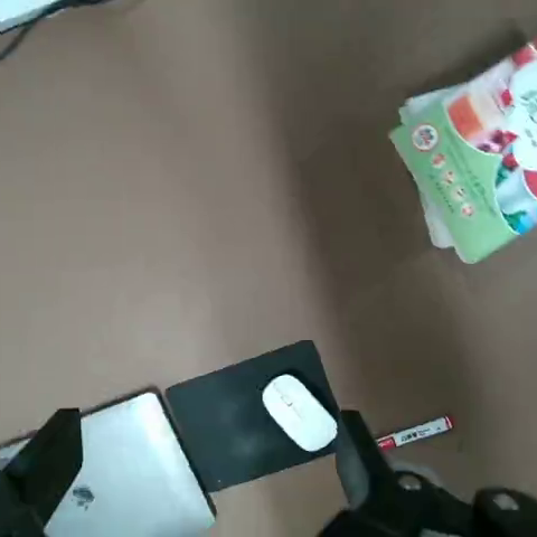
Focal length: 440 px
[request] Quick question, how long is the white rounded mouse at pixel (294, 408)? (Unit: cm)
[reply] about 11.1cm
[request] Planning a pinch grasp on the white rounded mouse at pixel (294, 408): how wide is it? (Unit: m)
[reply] about 0.059m
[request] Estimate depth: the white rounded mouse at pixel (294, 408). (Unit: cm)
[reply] about 54.8cm
